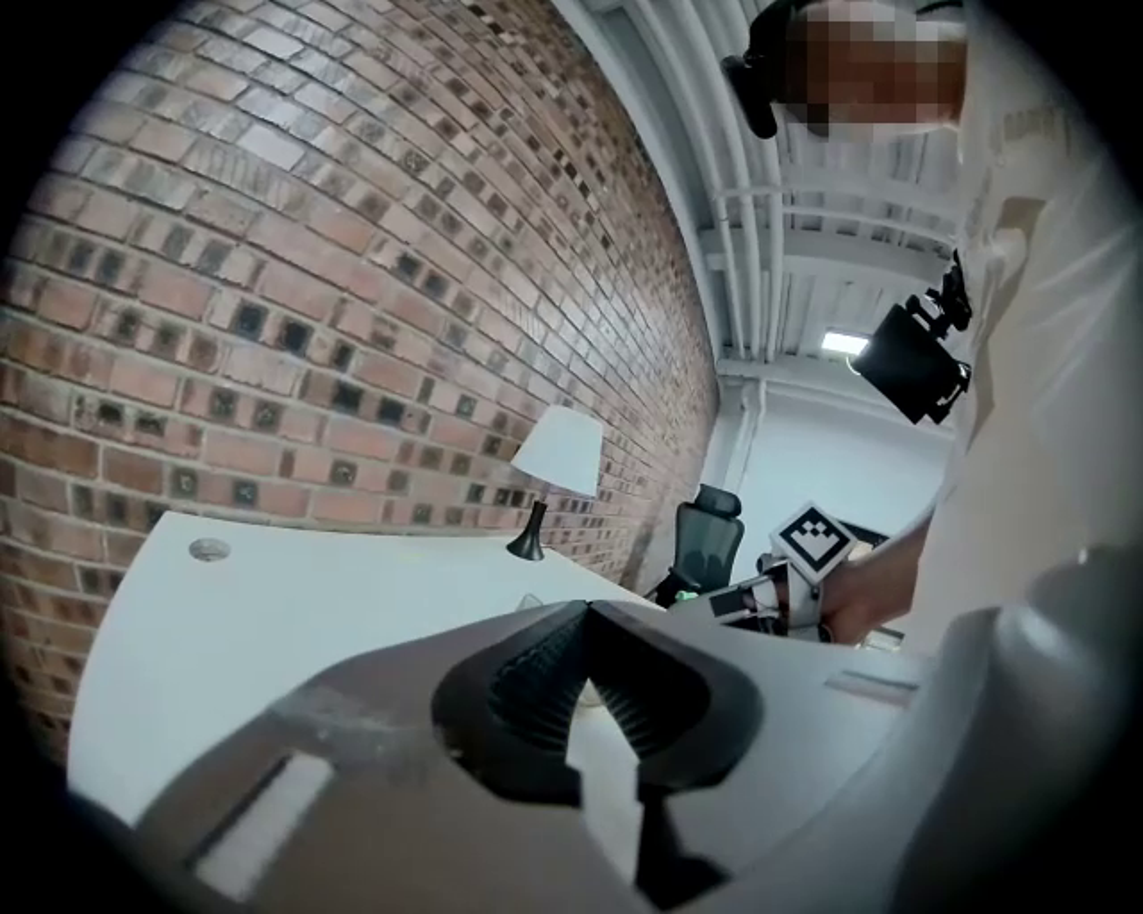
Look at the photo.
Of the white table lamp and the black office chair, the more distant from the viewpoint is the black office chair.
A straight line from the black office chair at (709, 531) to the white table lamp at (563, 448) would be 134.3 cm long.
